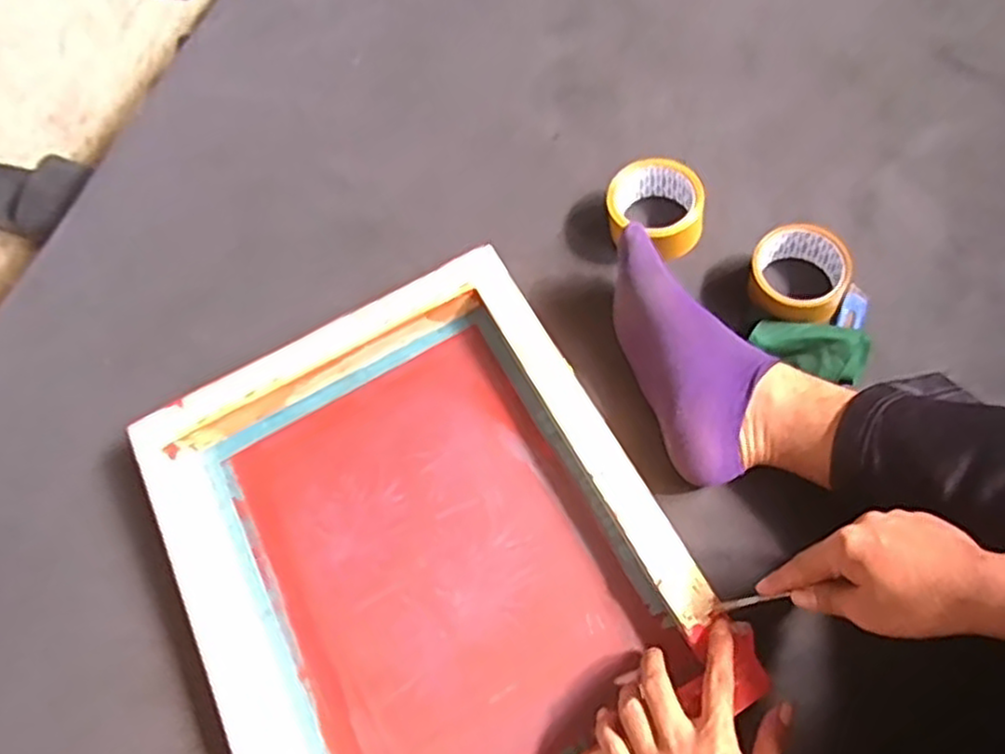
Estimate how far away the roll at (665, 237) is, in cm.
74.9
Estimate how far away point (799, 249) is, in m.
0.677
